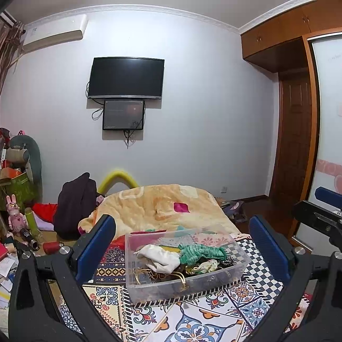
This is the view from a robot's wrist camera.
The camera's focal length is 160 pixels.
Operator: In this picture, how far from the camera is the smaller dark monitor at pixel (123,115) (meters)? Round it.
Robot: 1.41 m
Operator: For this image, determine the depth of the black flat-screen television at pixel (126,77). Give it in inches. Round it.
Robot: 52 in
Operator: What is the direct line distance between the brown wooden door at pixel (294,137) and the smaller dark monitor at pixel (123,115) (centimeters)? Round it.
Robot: 210 cm
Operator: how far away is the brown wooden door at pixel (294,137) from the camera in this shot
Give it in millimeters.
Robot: 1658 mm
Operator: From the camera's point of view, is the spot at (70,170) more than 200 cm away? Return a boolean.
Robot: false
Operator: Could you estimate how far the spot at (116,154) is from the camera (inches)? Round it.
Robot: 61 in
